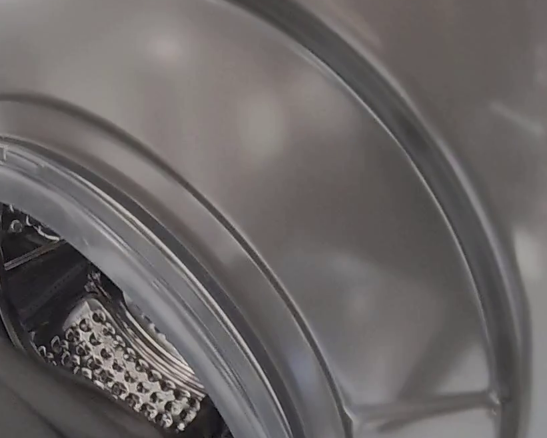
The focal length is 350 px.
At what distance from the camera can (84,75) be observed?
3.27 inches

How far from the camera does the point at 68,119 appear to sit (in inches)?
3.54

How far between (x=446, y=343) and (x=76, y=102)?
11.1cm

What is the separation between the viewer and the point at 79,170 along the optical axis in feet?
0.306

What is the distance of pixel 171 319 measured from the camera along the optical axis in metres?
0.095

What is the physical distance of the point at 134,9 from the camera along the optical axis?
2.82 inches

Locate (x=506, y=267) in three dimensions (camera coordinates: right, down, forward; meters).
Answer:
(0.045, 0.007, 0.062)

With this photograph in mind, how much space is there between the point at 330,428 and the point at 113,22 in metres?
0.124

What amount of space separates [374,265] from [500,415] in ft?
0.163

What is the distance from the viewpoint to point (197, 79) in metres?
0.074

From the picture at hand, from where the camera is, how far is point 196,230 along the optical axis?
0.291 ft

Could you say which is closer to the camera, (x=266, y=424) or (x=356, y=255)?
(x=356, y=255)

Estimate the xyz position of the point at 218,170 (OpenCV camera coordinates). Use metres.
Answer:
(-0.012, -0.011, 0.081)

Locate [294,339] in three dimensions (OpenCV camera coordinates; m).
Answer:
(0.006, 0.031, 0.089)

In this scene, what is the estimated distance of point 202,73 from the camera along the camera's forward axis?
0.240 ft

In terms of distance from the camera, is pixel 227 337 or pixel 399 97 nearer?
pixel 399 97

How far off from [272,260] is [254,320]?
20 mm

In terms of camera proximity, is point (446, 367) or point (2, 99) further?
point (2, 99)

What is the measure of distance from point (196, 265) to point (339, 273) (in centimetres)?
3.8

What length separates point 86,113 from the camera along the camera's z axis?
87 mm

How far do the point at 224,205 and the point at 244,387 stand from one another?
0.055 metres
